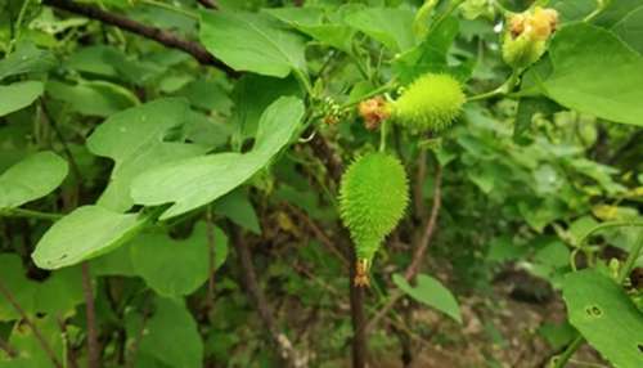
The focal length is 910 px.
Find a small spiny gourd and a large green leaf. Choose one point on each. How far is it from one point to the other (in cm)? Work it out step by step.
Small spiny gourd: pixel (372, 205), depth: about 40.1 cm
Large green leaf: pixel (217, 166), depth: about 37.4 cm
Offset in the image plane: about 6.7 cm
Depth offset = 40.1 - 37.4 = 2.7 cm
Total distance = sqrt(offset in the image plane^2 + depth offset^2) = sqrt(6.7^2 + 2.7^2) = 7.2 cm
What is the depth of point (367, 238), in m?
0.407
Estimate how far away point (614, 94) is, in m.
0.395
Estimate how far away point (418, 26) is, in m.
0.432
